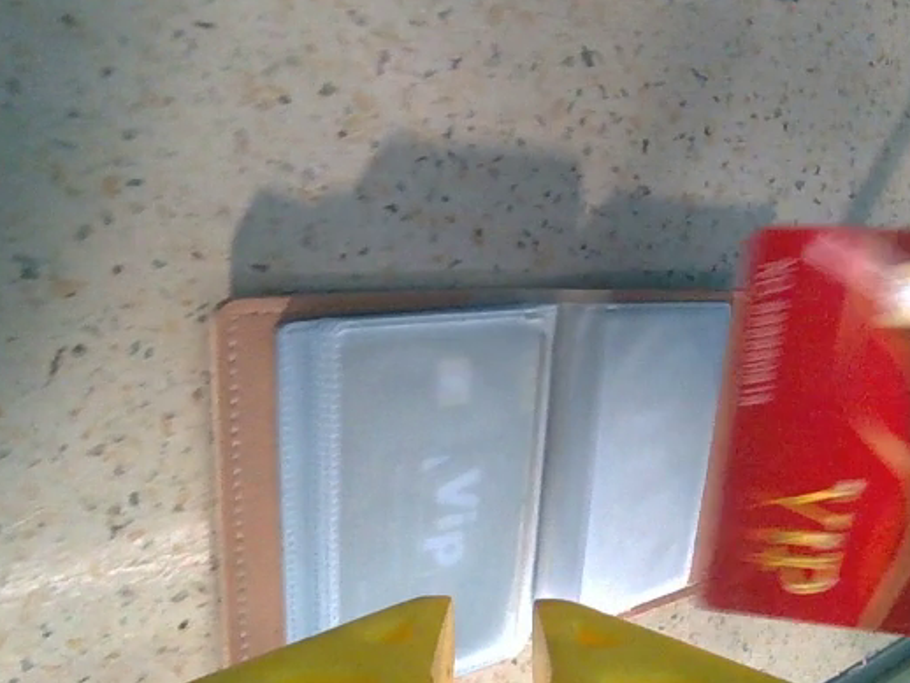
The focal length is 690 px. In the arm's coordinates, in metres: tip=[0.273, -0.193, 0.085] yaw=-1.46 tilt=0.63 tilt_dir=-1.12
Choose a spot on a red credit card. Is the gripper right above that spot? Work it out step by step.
Red credit card: pixel (882, 345)
Going straight down, the gripper lands at: (321, 476)
Offset right in the image ~ 0.076 m
Offset up in the image ~ 0.033 m
Image right, in the arm's axes = (cos(yaw), sin(yaw)) = (cos(-1.46), sin(-1.46)) = (0.111, -0.994)
Image up, in the arm's axes = (-sin(yaw), cos(yaw)) = (0.994, 0.111)
Move = offset right * image right + offset up * image up = 0.076 * (0.111, -0.994) + 0.033 * (0.994, 0.111) = (0.041, -0.072) m
Target = tip + move = (0.273, -0.193) + (0.041, -0.072) = (0.314, -0.265) m
Length of the move = sqrt(0.041**2 + (-0.072)**2) = 0.083 m
Lined up (within 0.02 m)? 0.083 >= 0.02, so no
